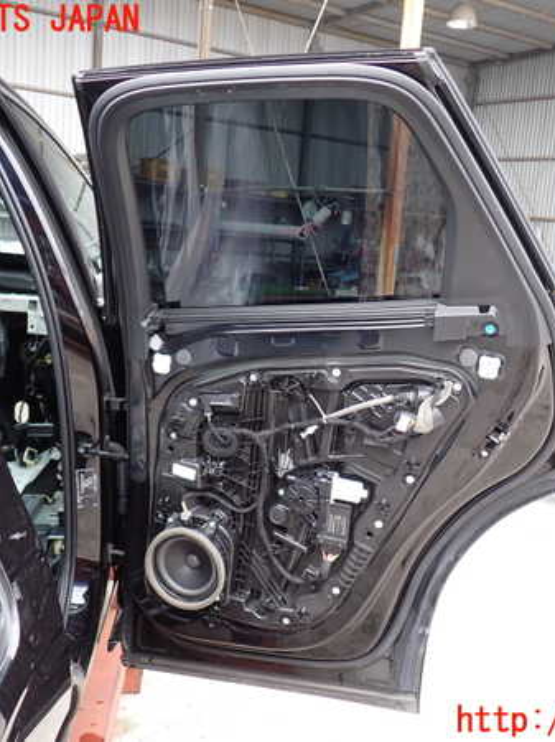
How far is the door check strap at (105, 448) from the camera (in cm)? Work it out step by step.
Opposite edges: (76, 445), (127, 453)
Physical size: about 10.6 cm
Size in pixels = sqrt((127 - 76)^2 + (453 - 445)^2) = 52 px
Focal length: about 800 px
Distance from the camera = focal length * physical size / size in pixels = 800 * 10.6 / 52 = 163.1 cm
